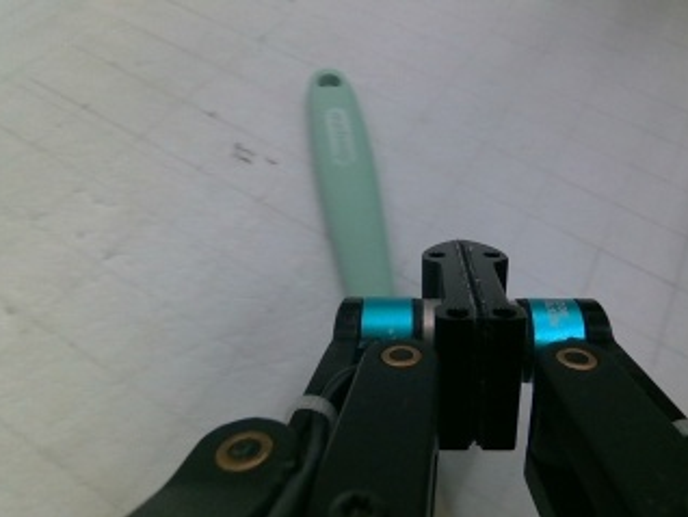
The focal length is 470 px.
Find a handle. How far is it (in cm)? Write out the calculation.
Position in the image: (349, 182)
Edges: (316, 191), (378, 179)
Size in pixels = √((378 − 316)² + (191 − 179)²) = 63 px
True size ≈ 1.9 cm
Distance = focal length × true size / size in pixels = 470 × 1.9 / 63 = 14.2 cm
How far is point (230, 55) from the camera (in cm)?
17.2
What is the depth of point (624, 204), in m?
0.15
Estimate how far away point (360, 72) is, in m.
0.17
